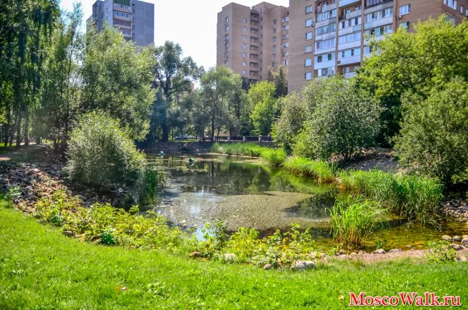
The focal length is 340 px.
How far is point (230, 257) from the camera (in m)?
7.867
